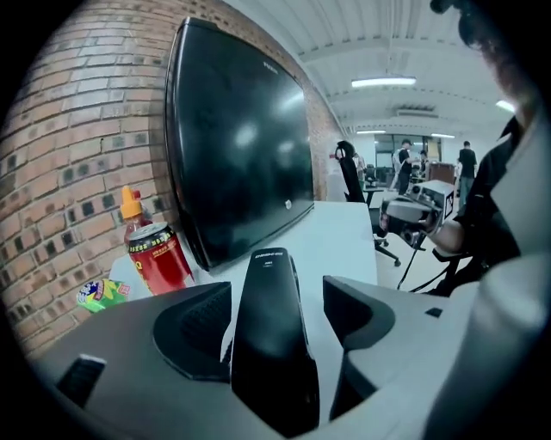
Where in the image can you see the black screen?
[242, 138]

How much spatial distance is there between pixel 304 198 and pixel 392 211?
0.262m

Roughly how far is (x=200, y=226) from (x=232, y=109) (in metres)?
0.190

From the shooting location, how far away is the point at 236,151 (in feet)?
0.615

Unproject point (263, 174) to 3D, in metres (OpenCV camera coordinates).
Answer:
(-0.028, -0.085, 0.242)

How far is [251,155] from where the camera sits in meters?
0.214

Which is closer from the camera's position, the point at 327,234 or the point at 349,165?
the point at 327,234

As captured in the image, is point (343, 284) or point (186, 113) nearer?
point (343, 284)

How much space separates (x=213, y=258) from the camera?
185mm

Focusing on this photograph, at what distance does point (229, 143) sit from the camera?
17.5cm

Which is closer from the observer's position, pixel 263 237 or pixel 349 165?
pixel 263 237

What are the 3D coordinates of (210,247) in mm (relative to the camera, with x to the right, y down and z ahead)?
(-99, 43, 178)

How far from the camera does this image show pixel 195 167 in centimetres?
14.5

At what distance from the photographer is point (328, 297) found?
2.95 inches

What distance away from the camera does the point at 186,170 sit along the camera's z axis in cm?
13.7

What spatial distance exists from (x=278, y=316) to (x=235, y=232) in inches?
6.20

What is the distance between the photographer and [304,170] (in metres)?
0.393

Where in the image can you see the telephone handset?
(271,336)

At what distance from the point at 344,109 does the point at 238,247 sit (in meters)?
4.682
